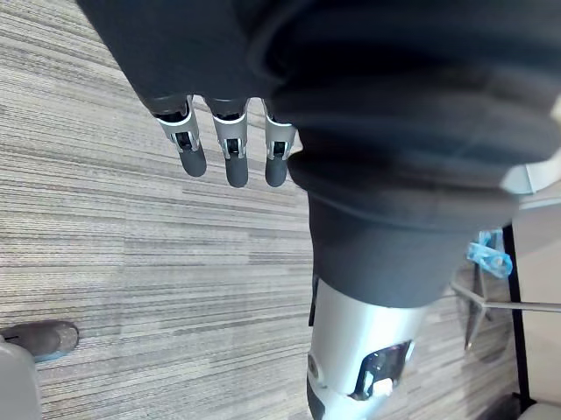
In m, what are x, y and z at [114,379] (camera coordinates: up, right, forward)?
(-0.306, -0.327, 0.500)

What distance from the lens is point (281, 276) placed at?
715mm

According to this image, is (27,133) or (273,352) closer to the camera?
(27,133)

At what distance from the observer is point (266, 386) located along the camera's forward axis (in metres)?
0.657

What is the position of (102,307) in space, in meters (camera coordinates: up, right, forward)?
(-0.170, -0.349, 0.502)

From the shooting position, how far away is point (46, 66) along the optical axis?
1.597 feet

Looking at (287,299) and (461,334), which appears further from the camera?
(461,334)

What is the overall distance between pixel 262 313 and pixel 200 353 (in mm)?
166

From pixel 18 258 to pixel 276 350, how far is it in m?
0.561

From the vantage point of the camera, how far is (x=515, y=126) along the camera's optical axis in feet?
0.166

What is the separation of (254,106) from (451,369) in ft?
4.275

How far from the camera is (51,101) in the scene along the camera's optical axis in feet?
1.596

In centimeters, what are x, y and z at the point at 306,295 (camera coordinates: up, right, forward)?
(-22.1, 5.5, 75.3)

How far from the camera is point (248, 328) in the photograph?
649 mm

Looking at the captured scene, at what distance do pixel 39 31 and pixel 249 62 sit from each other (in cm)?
68.9

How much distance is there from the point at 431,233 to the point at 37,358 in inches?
25.22

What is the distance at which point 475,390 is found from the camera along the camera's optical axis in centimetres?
121.4

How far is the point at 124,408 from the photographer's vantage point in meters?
0.503

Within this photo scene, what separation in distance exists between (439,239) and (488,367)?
5.799 ft

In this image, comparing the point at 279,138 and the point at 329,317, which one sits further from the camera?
the point at 279,138

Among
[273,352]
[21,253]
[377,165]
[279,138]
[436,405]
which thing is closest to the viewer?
[377,165]

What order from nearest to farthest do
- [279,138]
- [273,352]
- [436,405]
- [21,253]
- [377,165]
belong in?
[377,165]
[279,138]
[21,253]
[273,352]
[436,405]

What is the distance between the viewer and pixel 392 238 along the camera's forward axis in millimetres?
65
